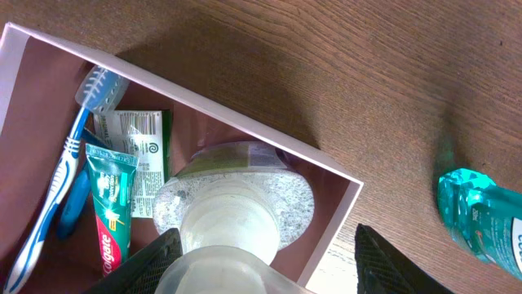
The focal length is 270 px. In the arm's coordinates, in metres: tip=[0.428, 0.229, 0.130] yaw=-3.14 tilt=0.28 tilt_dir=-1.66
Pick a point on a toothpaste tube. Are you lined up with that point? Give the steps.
Toothpaste tube: pixel (112, 166)
Spot straight below the gripper: (255, 163)
Error right in the picture ≈ -0.092 m
Error up in the picture ≈ 0.010 m
Picture right, in the arm's axes = (cos(yaw), sin(yaw)) = (cos(-3.14), sin(-3.14)) = (-1.000, -0.002)
Picture up, in the arm's axes = (-sin(yaw), cos(yaw)) = (0.002, -1.000)
Move = error right × picture right + error up × picture up = -0.092 × (-1.000, -0.002) + 0.010 × (0.002, -1.000) = (0.092, -0.010) m
Goal = tip + move = (0.428, 0.229) + (0.092, -0.010) = (0.520, 0.219) m
Distance to move = √(0.092² + (-0.010)²) = 0.093 m
Lined up (within 0.02 m)? 0.093 ≥ 0.02, so no
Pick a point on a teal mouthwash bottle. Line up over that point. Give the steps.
Teal mouthwash bottle: pixel (479, 207)
Spot straight below the gripper: (255, 163)
Error right in the picture ≈ 0.165 m
Error up in the picture ≈ -0.022 m
Picture right, in the arm's axes = (cos(yaw), sin(yaw)) = (cos(-3.14), sin(-3.14)) = (-1.000, -0.002)
Picture up, in the arm's axes = (-sin(yaw), cos(yaw)) = (0.002, -1.000)
Move = error right × picture right + error up × picture up = 0.165 × (-1.000, -0.002) + (-0.022) × (0.002, -1.000) = (-0.165, 0.022) m
Goal = tip + move = (0.428, 0.229) + (-0.165, 0.022) = (0.263, 0.251) m
Distance to move = √((-0.165)² + 0.022²) = 0.166 m
Lined up to begin with (within 0.02 m)? 0.166 ≥ 0.02, so no
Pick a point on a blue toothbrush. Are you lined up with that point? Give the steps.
Blue toothbrush: pixel (102, 89)
Spot straight below the gripper: (255, 163)
Error right in the picture ≈ -0.101 m
Error up in the picture ≈ 0.059 m
Picture right, in the arm's axes = (cos(yaw), sin(yaw)) = (cos(-3.14), sin(-3.14)) = (-1.000, -0.002)
Picture up, in the arm's axes = (-sin(yaw), cos(yaw)) = (0.002, -1.000)
Move = error right × picture right + error up × picture up = -0.101 × (-1.000, -0.002) + 0.059 × (0.002, -1.000) = (0.101, -0.059) m
Goal = tip + move = (0.428, 0.229) + (0.101, -0.059) = (0.529, 0.170) m
Distance to move = √(0.101² + (-0.059)²) = 0.117 m
Lined up (within 0.02 m)? 0.117 ≥ 0.02, so no
